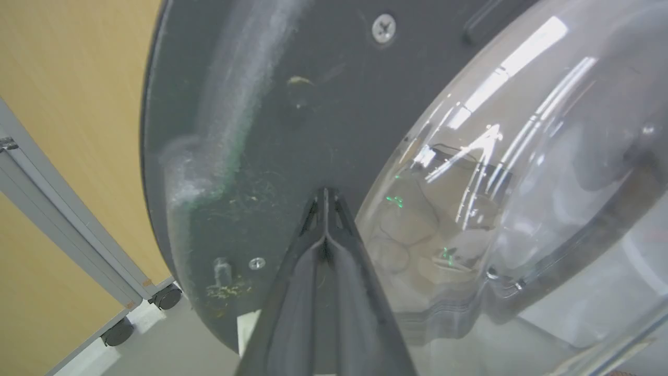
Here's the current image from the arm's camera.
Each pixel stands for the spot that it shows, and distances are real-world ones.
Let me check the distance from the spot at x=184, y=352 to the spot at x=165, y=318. 13.0 cm
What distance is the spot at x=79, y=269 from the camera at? 54.9 cm
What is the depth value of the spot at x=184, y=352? 58.9 cm
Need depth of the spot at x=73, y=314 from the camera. 56.9 cm
